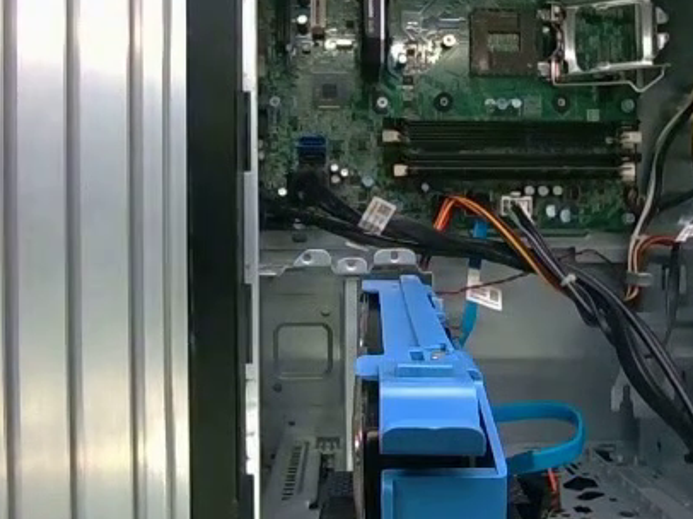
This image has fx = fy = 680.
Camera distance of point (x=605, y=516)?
About 0.347 metres.
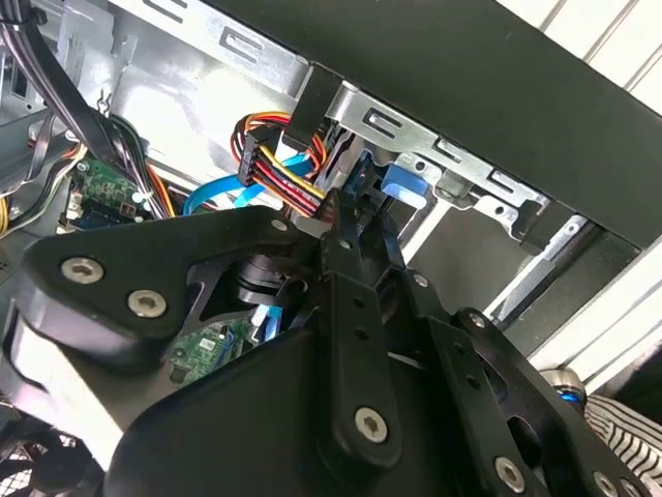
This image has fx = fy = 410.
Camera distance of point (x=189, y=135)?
About 0.300 metres.
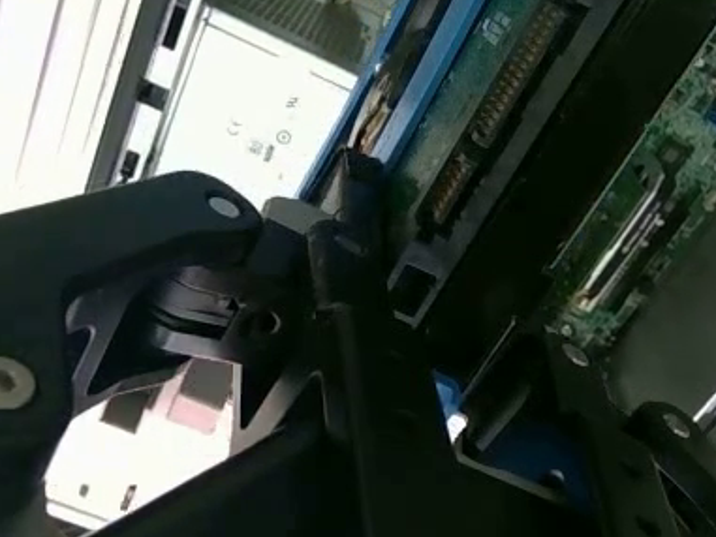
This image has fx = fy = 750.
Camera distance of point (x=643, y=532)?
About 0.084 metres.
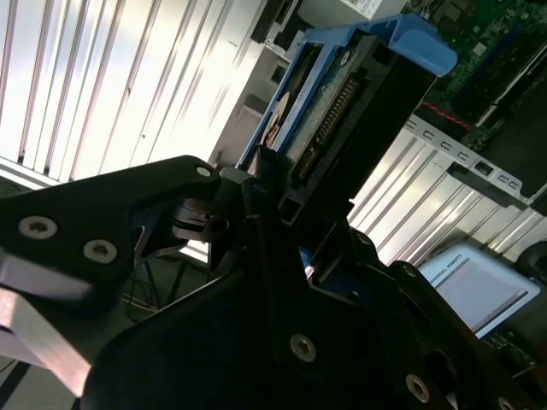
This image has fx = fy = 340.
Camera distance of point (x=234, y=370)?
About 0.062 metres.
